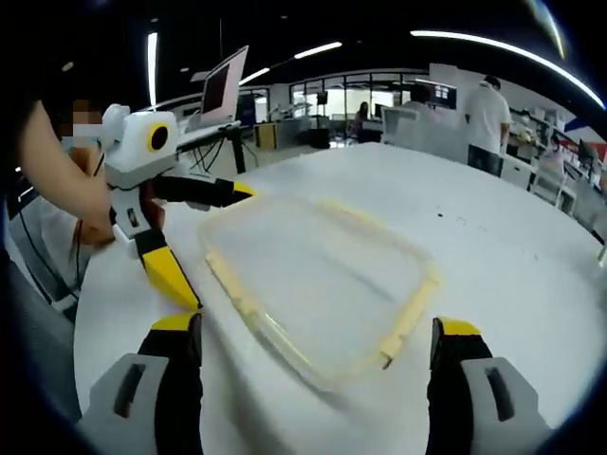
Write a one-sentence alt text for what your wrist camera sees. A wide-angle view of a translucent, yellow-edged rectangular object on a white table, with another yellow-tipped gripper beside it and an office in the background.
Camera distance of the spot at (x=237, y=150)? 676 mm.
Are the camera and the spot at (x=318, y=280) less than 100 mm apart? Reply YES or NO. NO.
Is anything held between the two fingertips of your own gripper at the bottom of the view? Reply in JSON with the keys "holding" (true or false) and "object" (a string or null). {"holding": false, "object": null}
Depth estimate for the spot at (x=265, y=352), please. It's roughly 133 mm from the lens.
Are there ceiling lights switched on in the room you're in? Yes, several are lit.
